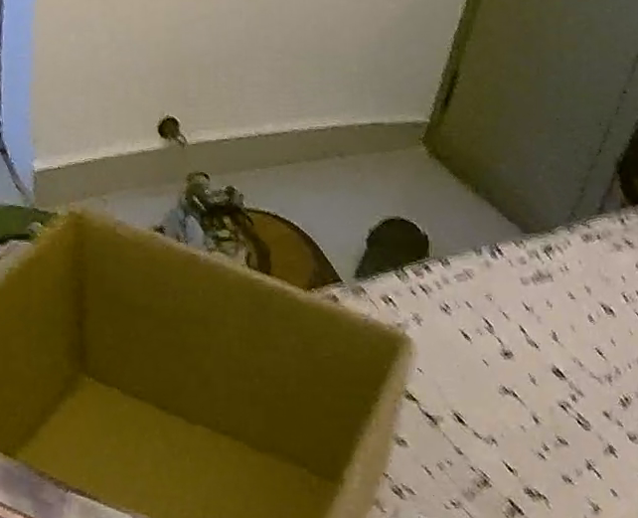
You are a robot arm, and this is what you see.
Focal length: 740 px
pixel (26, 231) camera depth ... 1.23 m
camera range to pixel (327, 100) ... 1.58 m
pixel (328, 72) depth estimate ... 1.54 m
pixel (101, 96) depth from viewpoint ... 1.30 m
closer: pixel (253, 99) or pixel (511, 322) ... Pixel (511, 322)
